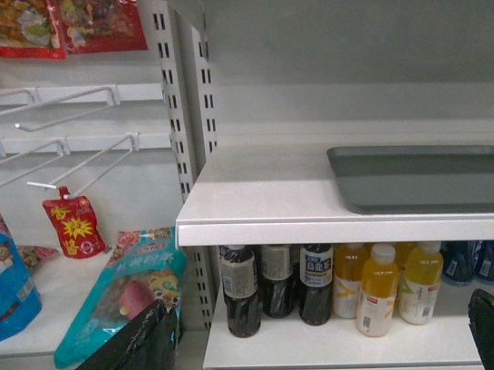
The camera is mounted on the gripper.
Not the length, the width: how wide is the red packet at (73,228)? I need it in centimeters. approx. 9.4 centimeters
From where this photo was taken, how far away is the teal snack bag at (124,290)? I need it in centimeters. approx. 67.9 centimeters
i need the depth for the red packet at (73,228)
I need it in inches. approx. 32.3 inches
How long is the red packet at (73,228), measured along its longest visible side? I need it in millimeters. approx. 171 millimeters
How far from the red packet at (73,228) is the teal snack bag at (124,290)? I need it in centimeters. approx. 25.4 centimeters
